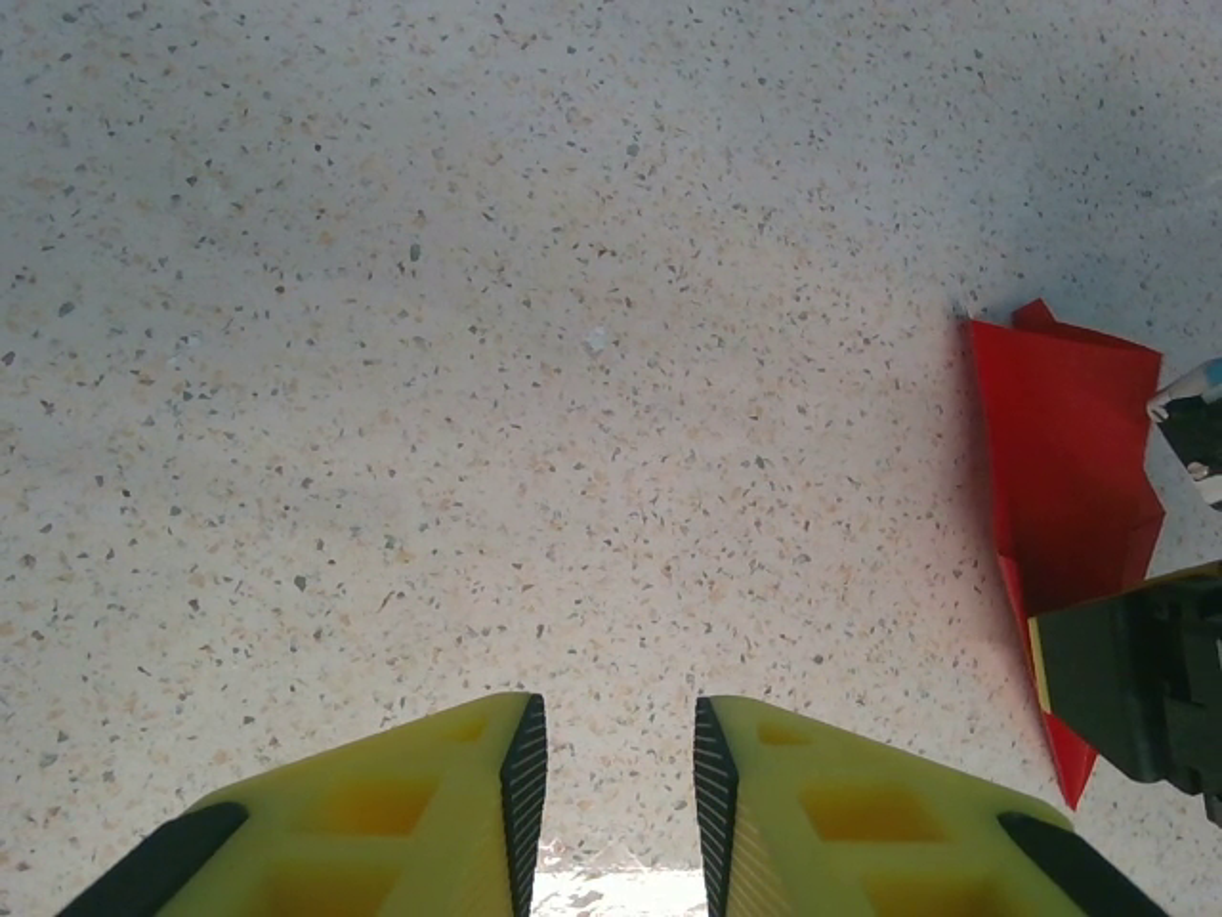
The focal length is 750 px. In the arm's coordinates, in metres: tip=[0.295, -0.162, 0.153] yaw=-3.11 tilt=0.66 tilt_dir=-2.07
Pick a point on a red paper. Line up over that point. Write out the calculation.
Red paper: pixel (1066, 390)
Going straight down, the gripper lands at: (452, 607)
Gap right in the image ≈ 0.246 m
Gap up in the image ≈ 0.080 m
Image right, in the arm's axes = (cos(yaw), sin(yaw)) = (cos(-3.11), sin(-3.11)) = (-1.000, -0.032)
Image up, in the arm's axes = (-sin(yaw), cos(yaw)) = (0.032, -1.000)
Move = gap right × image right + gap up × image up = 0.246 × (-1.000, -0.032) + 0.080 × (0.032, -1.000) = (-0.243, -0.088) m
Goal = tip + move = (0.295, -0.162) + (-0.243, -0.088) = (0.052, -0.250) m
Distance to move = √((-0.243)² + (-0.088)²) = 0.258 m
Lined up before moving (within 0.02 m)? 0.258 ≥ 0.02, so no
